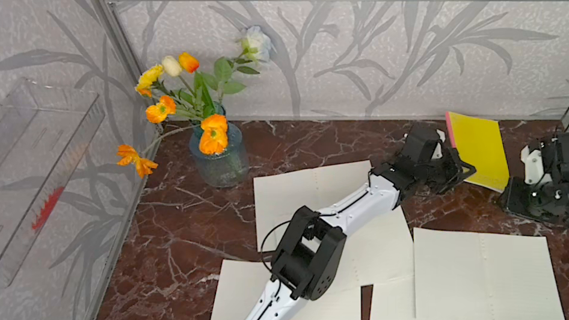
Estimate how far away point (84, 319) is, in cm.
93.4
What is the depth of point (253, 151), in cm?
116.2
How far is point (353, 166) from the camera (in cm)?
114.4
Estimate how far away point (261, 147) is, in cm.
117.8
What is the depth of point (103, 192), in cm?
101.6
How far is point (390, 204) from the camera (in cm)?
81.3
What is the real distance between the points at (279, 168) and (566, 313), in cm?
72.0
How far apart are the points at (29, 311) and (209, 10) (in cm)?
69.9
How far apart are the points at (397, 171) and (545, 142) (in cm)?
27.4
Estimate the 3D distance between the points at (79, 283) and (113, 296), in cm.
8.3
